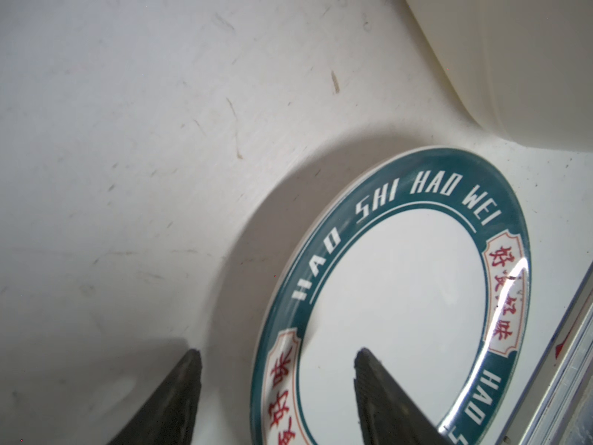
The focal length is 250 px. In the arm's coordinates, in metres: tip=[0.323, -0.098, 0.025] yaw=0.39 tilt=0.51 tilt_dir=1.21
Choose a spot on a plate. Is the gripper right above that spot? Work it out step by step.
Plate: pixel (406, 277)
Going straight down, the gripper lands at: (274, 360)
Offset right in the image ≈ 0.082 m
Offset up in the image ≈ 0.017 m
Image right, in the arm's axes = (cos(yaw), sin(yaw)) = (cos(0.39), sin(0.39)) = (0.925, 0.380)
Image up, in the arm's axes = (-sin(yaw), cos(yaw)) = (-0.380, 0.925)
Move = offset right × image right + offset up × image up = 0.082 × (0.925, 0.380) + 0.017 × (-0.380, 0.925) = (0.069, 0.047) m
New position = tip + move = (0.323, -0.098) + (0.069, 0.047) = (0.392, -0.051) m
Distance to move = √(0.069² + 0.047²) = 0.083 m
Lined up (within 0.02 m)? 0.083 ≥ 0.02, so no
